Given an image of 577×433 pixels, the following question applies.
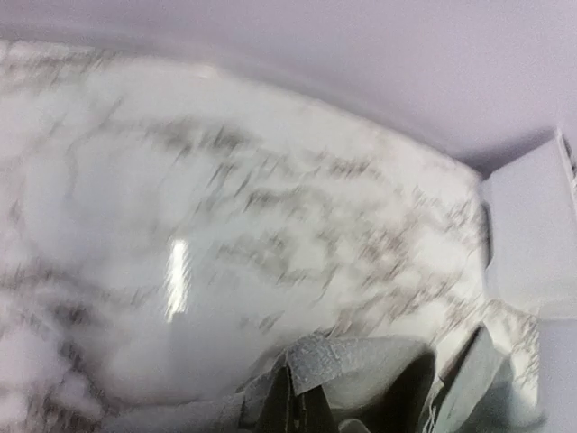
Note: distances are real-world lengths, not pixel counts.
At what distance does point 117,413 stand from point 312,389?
0.16 metres

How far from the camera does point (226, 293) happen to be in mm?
211

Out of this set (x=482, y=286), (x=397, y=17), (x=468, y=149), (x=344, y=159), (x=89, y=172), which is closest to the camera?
(x=89, y=172)

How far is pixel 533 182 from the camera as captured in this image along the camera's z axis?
1.186 ft

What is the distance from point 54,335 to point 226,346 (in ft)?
0.40

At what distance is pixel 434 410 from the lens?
283mm

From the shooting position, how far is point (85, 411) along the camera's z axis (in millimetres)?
138

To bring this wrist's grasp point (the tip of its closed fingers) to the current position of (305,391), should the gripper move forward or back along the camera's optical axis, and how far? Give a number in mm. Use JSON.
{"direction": "back", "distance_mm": 18}

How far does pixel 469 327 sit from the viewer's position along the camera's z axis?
14.00 inches

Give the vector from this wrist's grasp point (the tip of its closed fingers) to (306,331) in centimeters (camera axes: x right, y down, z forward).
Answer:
(0.9, 3.4, 14.1)

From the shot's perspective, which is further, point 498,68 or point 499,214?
point 499,214

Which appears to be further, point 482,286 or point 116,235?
point 482,286

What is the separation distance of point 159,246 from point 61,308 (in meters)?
0.08

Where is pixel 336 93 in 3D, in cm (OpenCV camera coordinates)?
(4.8, -14.6, 32.2)

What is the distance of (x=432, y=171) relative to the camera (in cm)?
38.7

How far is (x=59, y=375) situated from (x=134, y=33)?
0.28m

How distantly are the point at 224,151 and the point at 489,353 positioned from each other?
45.4cm

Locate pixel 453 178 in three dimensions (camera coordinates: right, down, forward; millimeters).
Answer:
(244, -68, 418)

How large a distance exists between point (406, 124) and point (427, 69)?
0.11 m

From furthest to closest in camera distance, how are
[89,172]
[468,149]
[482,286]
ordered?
[468,149], [482,286], [89,172]

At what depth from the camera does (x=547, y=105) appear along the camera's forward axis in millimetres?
300

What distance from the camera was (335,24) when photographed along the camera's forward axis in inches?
9.14

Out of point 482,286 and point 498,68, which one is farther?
point 482,286

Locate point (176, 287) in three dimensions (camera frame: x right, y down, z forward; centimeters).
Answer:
(-8.0, 4.4, 19.3)

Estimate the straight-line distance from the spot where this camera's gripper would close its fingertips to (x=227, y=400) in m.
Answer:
0.13

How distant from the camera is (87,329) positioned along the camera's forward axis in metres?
0.16

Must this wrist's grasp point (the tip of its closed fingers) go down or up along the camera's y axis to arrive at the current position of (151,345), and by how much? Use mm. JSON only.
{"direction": "down", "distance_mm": 28}
